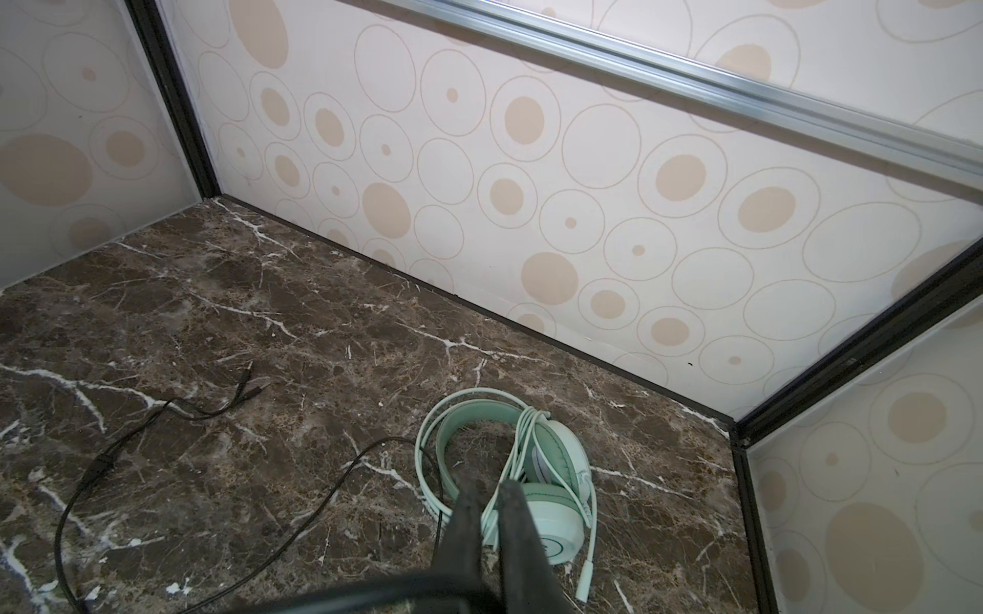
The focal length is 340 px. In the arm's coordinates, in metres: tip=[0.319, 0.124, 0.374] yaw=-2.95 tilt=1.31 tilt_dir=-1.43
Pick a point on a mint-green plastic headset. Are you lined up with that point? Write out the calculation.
Mint-green plastic headset: at (548, 459)
Spot straight below the gripper: below the image
Error right in the image ≈ 0.125 m
Error up in the image ≈ 0.145 m
Image right, in the arm's axes = (cos(yaw), sin(yaw)) = (cos(-2.95), sin(-2.95)) = (-0.982, -0.190)
Image up, in the arm's axes = (-sin(yaw), cos(yaw)) = (0.190, -0.982)
Move = error right × image right + error up × image up = 0.125 × (-0.982, -0.190) + 0.145 × (0.190, -0.982) = (-0.095, -0.166) m
Goal = tip + move = (0.319, 0.124) + (-0.095, -0.166) = (0.224, -0.042) m
Distance to move = √((-0.095)² + (-0.166)²) = 0.191 m
Lined up (within 0.02 m)? 0.191 ≥ 0.02, so no
